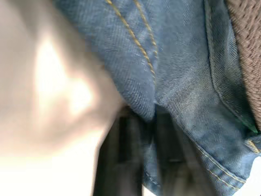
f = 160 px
- camera-to-brown strap at (245, 48) distance: 8.2cm
- estimated depth of the spot at pixel (214, 169): 12.6cm
- range to the spot at pixel (186, 32): 8.6cm
- camera range to the spot at pixel (184, 26): 8.4cm
- depth of the spot at pixel (148, 120): 7.6cm
- depth of the spot at pixel (242, 9): 7.2cm
- the spot at pixel (125, 93) range from camera: 7.1cm
- estimated 3D distance, the brown strap at (245, 48) to the spot at pixel (248, 8): 1.9cm
